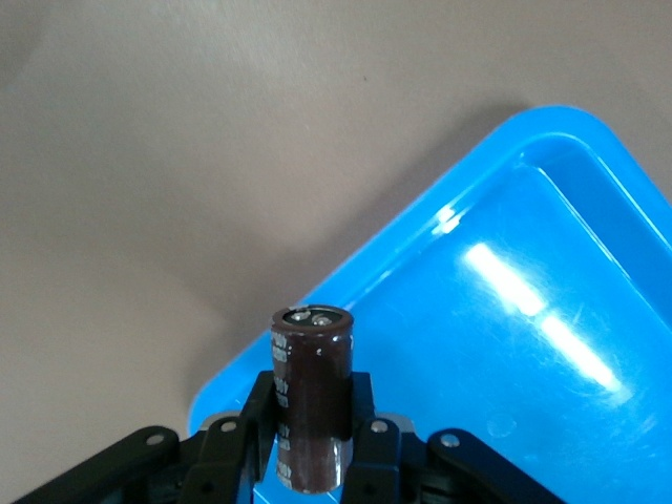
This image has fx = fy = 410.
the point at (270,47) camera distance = 21.2 cm
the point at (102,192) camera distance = 22.6 cm
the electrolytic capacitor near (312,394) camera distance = 14.0 cm
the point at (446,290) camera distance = 22.5 cm
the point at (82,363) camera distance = 24.3 cm
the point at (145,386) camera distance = 24.4 cm
